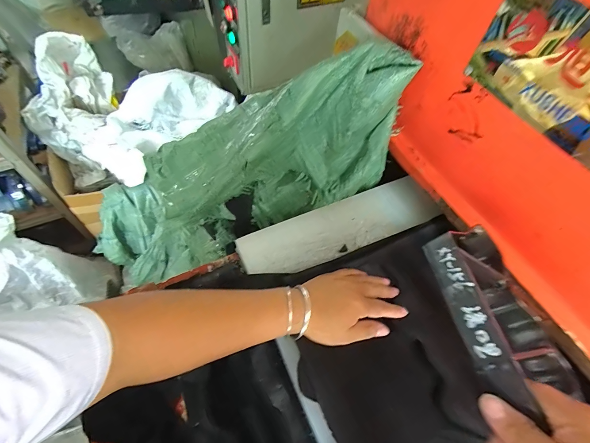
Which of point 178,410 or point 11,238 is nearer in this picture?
point 178,410

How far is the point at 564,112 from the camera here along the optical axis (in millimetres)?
298

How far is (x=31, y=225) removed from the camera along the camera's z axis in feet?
3.547

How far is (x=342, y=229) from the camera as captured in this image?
1.657ft

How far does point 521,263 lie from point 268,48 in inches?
34.98

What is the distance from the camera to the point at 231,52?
0.929 meters

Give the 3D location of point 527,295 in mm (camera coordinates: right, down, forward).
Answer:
(300, 96, 387)

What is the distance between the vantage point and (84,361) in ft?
0.821

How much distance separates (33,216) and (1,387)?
1155 mm

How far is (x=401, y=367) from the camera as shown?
14.88 inches

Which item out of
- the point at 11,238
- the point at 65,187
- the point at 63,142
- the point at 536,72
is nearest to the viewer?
the point at 536,72

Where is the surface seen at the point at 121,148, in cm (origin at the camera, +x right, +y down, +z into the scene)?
(-59.5, -25.1, 102.7)

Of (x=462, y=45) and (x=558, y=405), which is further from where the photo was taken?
(x=462, y=45)

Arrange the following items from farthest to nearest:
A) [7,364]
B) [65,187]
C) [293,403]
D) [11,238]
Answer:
[65,187], [11,238], [293,403], [7,364]

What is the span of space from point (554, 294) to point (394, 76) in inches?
13.28

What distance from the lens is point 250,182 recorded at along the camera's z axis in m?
0.525

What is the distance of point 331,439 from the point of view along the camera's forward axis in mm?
348

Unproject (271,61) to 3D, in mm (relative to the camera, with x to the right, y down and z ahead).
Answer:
(-75, -514, 964)

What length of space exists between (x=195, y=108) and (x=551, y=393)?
43.74 inches

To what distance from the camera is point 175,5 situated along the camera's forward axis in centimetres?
105.1

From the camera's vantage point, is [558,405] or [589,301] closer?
[558,405]

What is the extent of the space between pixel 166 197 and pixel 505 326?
0.525m

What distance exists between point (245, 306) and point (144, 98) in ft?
2.967
